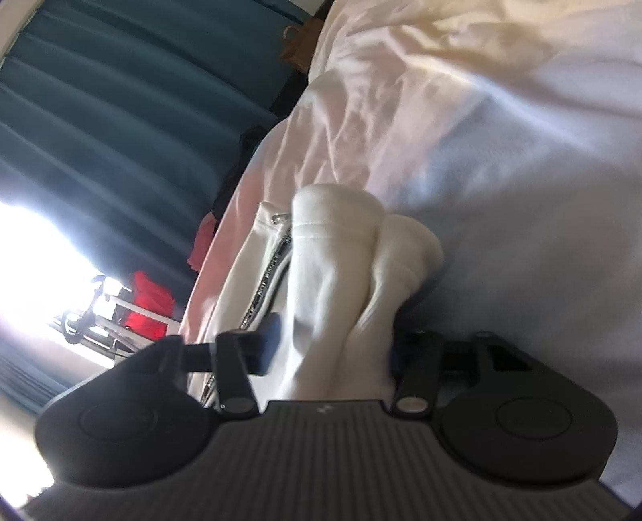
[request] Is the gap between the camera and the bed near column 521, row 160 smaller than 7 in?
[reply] yes
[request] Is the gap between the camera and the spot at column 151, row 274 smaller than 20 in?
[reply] no
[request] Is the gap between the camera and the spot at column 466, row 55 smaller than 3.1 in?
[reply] no
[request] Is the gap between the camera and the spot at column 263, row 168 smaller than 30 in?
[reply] yes
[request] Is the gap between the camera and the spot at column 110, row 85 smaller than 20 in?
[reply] no
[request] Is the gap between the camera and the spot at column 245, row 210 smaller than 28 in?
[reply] yes
